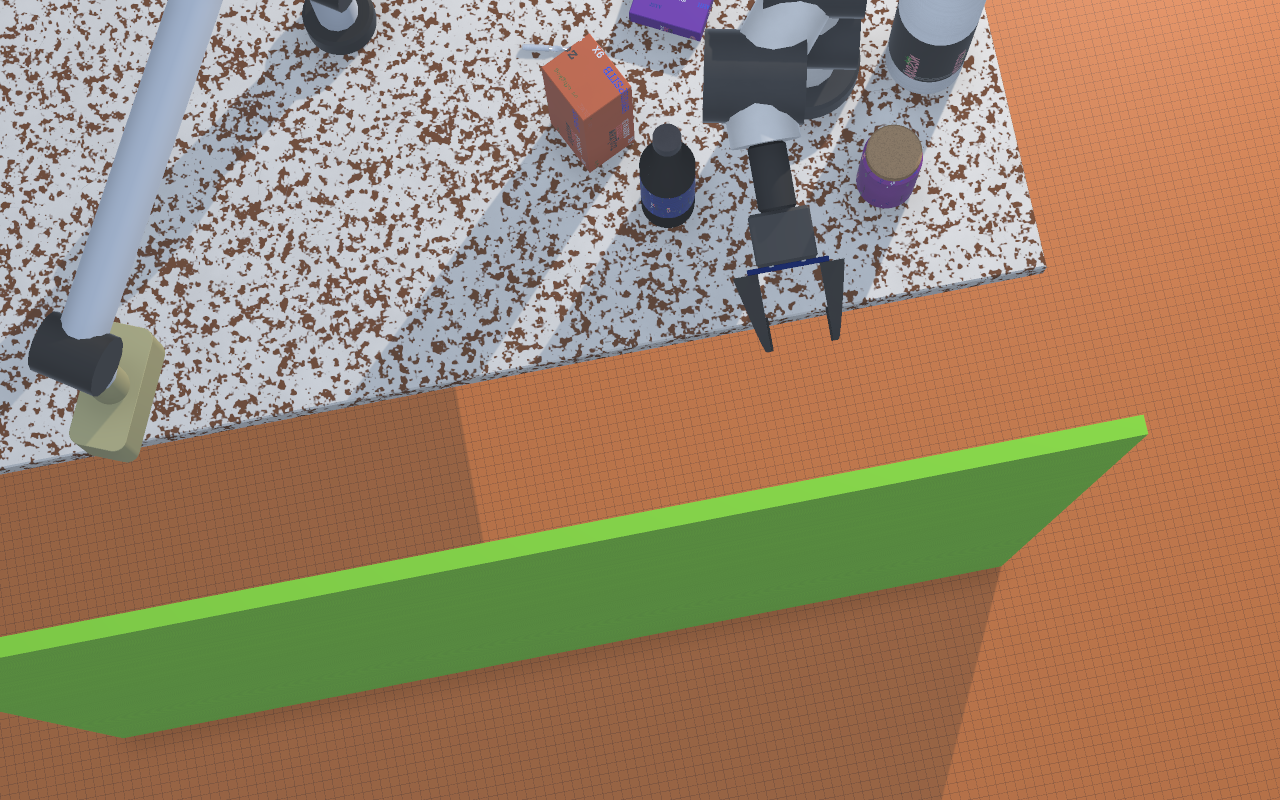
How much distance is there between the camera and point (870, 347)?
3302 millimetres

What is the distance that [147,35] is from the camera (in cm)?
256.6

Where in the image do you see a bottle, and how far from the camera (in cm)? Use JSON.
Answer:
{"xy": [667, 178], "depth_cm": 235.5}

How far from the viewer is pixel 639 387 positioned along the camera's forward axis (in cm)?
329.5

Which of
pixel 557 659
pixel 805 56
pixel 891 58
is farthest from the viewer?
pixel 557 659

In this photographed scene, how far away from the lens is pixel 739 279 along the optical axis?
2346 millimetres

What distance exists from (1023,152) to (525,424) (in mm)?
846

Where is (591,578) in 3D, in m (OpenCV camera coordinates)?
(-0.053, 0.197, 2.480)

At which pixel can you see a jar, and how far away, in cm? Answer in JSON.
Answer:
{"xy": [889, 166], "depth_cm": 240.3}

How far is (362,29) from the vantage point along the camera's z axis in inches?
99.45

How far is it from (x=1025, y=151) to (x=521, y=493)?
907mm

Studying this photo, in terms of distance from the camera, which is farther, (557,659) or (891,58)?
(557,659)

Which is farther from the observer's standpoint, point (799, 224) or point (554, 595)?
point (554, 595)

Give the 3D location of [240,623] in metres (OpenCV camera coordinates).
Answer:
(-0.407, 0.228, 2.291)

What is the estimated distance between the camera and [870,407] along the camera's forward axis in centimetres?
328.4

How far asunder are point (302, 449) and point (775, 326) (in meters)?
0.716

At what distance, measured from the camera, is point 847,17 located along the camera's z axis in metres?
2.324

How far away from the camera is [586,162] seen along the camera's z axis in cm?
249.7

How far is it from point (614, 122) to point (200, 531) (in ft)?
3.770
